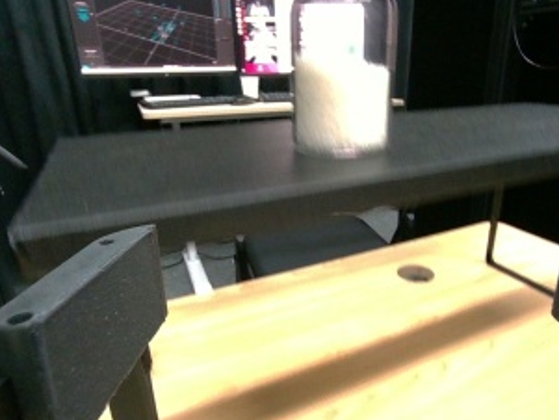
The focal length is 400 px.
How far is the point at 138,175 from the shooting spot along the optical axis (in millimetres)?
234

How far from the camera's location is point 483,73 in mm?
1397

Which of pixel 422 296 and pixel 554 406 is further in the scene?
pixel 422 296

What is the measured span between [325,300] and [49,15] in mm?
1747

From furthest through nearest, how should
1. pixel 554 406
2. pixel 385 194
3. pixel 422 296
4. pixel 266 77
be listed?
pixel 266 77
pixel 422 296
pixel 554 406
pixel 385 194

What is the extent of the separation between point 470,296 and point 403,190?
0.968 feet

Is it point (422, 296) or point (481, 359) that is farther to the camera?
point (422, 296)

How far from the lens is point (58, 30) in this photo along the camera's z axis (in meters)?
1.69

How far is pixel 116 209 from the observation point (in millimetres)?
181

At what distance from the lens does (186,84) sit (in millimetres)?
1770

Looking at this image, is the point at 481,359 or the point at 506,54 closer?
the point at 481,359

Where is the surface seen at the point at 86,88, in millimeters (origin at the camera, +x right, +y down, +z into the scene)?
(-794, -504, 1754)

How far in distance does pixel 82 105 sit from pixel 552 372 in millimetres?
1874

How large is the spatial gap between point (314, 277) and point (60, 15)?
1715 millimetres

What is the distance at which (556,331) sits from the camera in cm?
37.8

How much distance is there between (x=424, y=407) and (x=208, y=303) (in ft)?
0.85

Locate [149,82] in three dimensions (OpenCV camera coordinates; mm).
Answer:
(-533, -528, 1735)

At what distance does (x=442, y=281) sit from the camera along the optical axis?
0.48 meters

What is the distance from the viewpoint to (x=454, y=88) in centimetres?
144.2

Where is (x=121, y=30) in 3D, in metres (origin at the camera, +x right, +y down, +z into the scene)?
(-0.575, -0.659, 1.545)

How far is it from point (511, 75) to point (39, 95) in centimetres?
179.3

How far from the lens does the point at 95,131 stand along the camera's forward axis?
1.82 m

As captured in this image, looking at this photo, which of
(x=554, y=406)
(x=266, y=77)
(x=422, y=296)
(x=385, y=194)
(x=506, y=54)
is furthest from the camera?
(x=266, y=77)
